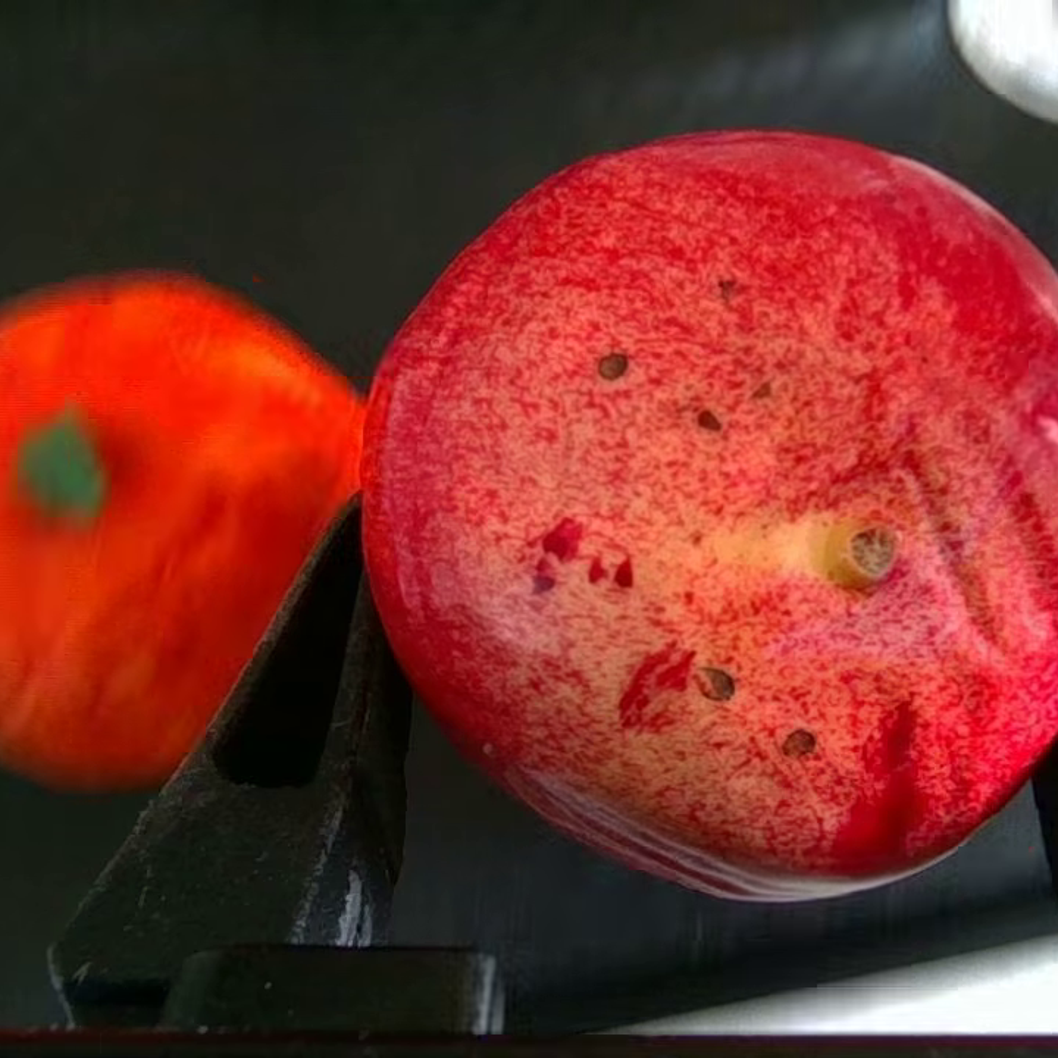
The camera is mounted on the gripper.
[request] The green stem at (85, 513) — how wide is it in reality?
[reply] roughly 1.2 centimeters
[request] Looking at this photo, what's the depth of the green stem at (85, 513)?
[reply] 14.0 centimeters.
